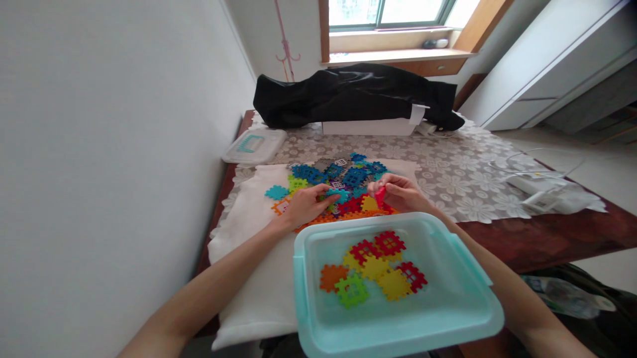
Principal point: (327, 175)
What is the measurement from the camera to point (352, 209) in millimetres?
391

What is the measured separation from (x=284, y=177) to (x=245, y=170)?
0.464ft

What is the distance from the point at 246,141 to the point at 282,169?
25.5 centimetres

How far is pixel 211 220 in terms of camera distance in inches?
15.72

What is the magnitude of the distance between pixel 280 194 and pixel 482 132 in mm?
858

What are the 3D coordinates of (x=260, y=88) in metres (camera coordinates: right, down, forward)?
(-0.238, -0.415, 0.564)

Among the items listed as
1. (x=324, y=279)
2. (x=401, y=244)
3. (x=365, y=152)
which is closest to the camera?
(x=324, y=279)

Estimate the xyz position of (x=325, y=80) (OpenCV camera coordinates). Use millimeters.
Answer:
(-4, -396, 492)

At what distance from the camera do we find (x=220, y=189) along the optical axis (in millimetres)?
475

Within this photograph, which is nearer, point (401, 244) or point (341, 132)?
point (401, 244)

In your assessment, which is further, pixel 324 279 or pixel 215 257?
pixel 215 257

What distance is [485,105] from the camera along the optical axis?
1.701 m

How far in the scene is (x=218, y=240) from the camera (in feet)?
1.183

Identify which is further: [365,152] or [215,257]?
[365,152]

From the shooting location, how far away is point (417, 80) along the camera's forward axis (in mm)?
516

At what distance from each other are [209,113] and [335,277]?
789 mm

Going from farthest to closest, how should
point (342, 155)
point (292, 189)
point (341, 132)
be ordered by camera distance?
point (341, 132), point (342, 155), point (292, 189)

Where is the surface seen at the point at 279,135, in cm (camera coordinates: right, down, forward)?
(-18.6, -21.4, 62.2)

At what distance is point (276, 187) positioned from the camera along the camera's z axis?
1.432 ft

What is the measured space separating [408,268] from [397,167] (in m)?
0.336

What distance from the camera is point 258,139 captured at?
1.990 feet

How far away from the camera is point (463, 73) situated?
1754 mm

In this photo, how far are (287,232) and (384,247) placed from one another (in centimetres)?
20.9
